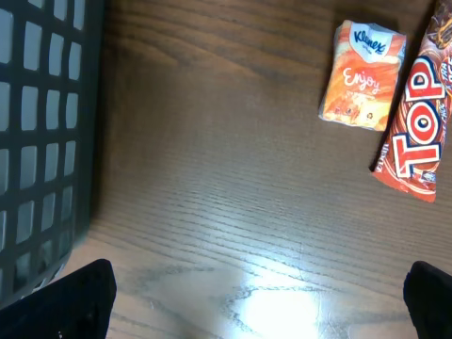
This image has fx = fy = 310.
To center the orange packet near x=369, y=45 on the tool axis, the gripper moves 0.08 metres to the right and 0.06 metres up.
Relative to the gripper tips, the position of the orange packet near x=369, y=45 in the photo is higher.
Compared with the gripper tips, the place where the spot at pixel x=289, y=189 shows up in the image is higher.
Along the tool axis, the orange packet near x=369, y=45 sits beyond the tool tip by 0.17 metres.
